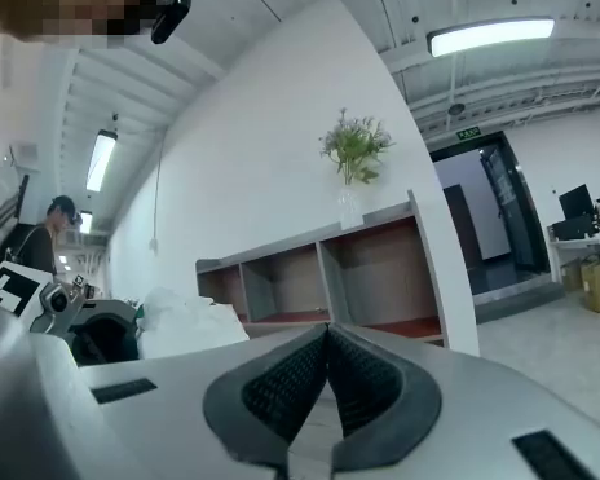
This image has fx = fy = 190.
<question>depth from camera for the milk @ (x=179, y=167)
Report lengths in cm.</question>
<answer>no milk in this image</answer>
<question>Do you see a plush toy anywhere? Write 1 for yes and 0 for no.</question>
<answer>0</answer>
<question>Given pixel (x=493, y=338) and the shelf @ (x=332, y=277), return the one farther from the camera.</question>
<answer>pixel (x=493, y=338)</answer>
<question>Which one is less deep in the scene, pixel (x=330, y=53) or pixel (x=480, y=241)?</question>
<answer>pixel (x=330, y=53)</answer>
